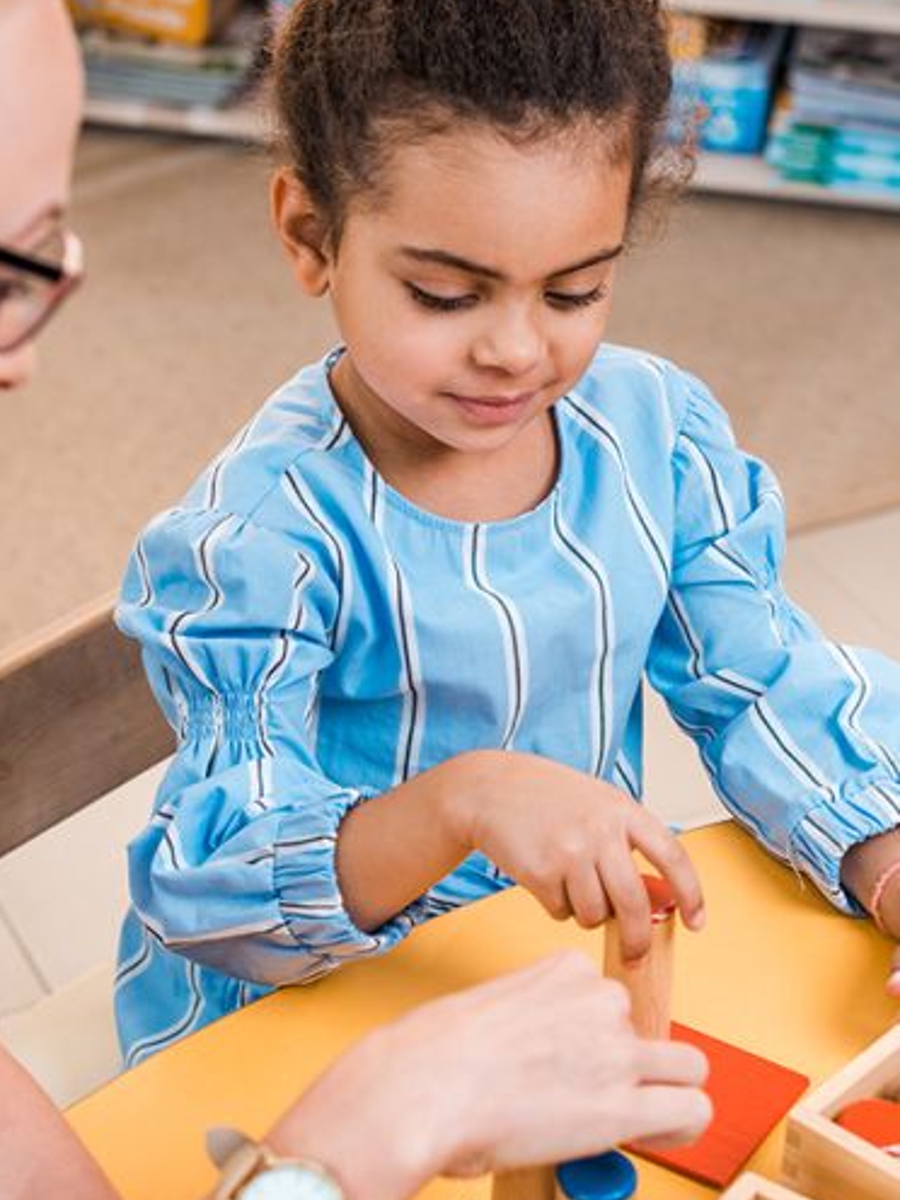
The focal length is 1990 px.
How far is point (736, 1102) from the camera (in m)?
1.098
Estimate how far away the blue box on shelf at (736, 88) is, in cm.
395.5
